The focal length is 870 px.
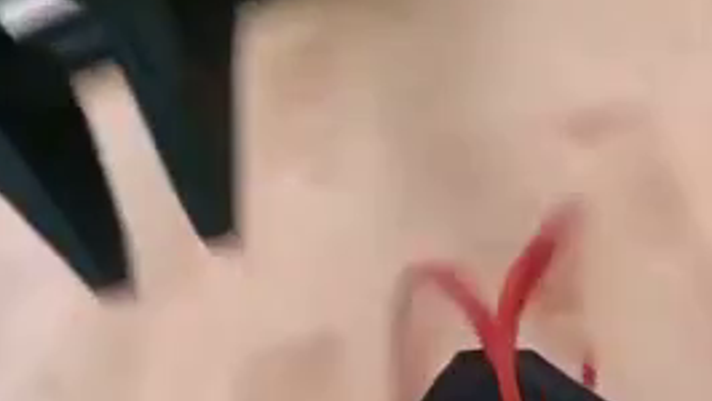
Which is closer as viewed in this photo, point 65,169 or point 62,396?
point 65,169

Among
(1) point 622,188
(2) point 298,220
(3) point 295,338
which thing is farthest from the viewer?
(2) point 298,220

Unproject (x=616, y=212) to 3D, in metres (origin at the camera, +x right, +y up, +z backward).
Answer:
(0.100, -0.005, -0.326)

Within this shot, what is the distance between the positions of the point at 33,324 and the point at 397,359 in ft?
0.688

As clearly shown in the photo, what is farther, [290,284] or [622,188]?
[290,284]

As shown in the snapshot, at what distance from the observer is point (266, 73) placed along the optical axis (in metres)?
0.508

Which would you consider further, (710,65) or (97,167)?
(710,65)

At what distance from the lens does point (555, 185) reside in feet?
1.148

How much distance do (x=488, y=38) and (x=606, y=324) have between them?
0.191 metres

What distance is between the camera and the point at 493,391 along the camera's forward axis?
0.296 ft

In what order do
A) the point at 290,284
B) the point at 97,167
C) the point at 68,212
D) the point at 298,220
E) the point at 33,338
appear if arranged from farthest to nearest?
the point at 33,338
the point at 298,220
the point at 290,284
the point at 97,167
the point at 68,212

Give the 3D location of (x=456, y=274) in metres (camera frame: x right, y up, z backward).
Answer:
(0.040, -0.029, -0.340)

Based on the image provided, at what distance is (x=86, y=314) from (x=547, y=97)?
0.789ft

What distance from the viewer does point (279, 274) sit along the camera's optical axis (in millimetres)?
385

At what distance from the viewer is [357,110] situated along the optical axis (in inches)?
17.50

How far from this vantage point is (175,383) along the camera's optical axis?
367mm

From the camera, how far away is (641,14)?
400 millimetres

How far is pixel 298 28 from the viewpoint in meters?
0.526

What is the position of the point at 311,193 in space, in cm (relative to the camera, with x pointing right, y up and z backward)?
(-2.0, 0.3, -41.4)

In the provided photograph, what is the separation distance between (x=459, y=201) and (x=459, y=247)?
0.025 metres

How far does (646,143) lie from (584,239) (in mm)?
53

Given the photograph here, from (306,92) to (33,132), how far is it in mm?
273

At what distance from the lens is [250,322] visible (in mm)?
373
